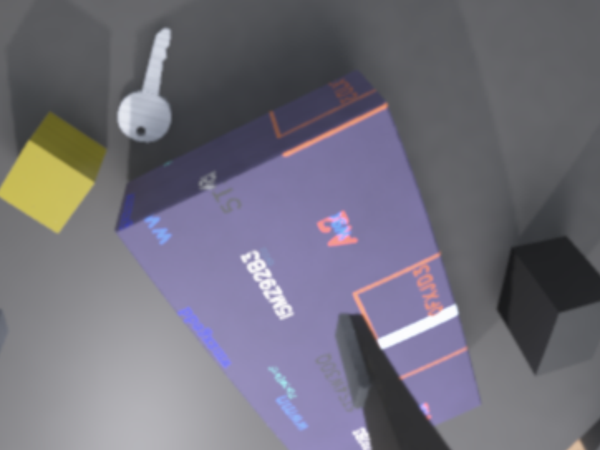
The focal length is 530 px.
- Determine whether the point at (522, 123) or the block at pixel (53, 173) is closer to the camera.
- The block at pixel (53, 173) is the nearer one.
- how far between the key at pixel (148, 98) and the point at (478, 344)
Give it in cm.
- 21.9 cm
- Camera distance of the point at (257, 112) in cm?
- Its depth is about 19.2 cm.
